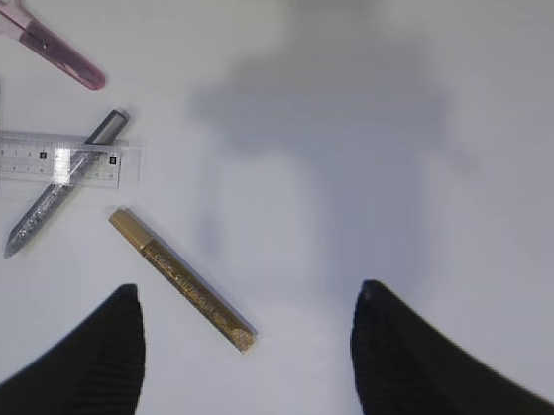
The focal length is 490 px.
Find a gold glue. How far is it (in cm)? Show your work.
Location: (182, 279)
Endpoints: (114, 211), (252, 345)
Size in pixels = sqrt((252 - 114)**2 + (345 - 211)**2) = 192 px
Actual size ~ 13.2 cm
Depth = focal length * actual size / size in pixels = 490 * 13.2 / 192 = 33.7 cm
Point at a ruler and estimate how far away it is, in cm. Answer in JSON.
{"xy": [26, 155], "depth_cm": 34.1}
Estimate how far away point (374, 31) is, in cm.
32.8
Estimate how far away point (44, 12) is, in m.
0.356
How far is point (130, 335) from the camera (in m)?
0.106
